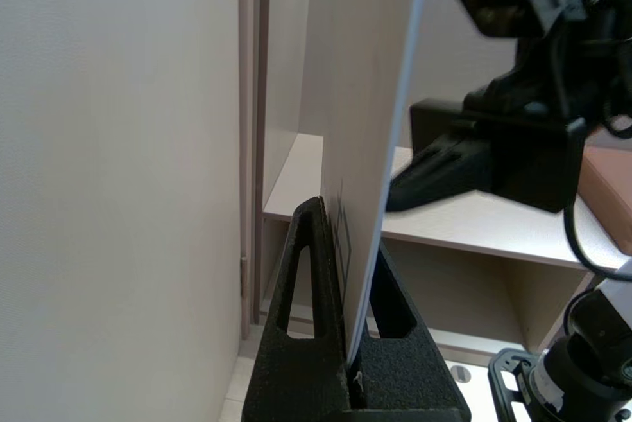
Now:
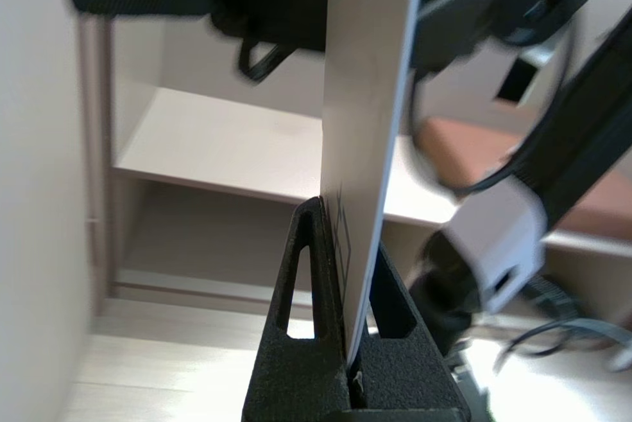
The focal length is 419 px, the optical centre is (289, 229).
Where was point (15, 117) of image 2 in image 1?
[196, 184]
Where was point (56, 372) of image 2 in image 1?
[212, 389]
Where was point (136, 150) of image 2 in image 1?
[276, 194]
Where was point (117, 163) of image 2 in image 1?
[264, 208]
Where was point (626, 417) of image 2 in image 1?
out of view
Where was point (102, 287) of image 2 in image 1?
[247, 315]
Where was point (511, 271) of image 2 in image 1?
out of view
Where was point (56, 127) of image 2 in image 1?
[221, 185]
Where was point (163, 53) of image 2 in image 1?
[303, 103]
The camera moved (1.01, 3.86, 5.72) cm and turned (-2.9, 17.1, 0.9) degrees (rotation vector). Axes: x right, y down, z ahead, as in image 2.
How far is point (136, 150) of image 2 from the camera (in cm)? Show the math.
Match in image 1: (276, 194)
Lens distortion: small
Corrected for the turn = (276, 194) rotated by (2.9, -17.1, -0.9) degrees = (144, 171)
Shift in y = 171 - 150 = 21 px
Pixels from centre = 171 - 229 = -58 px
Depth = (focal length · move down - pixels from centre · move ahead) / shift = (419 · 3.86 - (-58) · 5.72) / 21 = (1617.34 - (-331.76)) / 21 = 1949.1 / 21 = 92.8 cm
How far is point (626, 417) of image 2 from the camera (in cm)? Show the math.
Match in image 1: out of view, so can't triangulate
Depth ≈ 129.2 cm
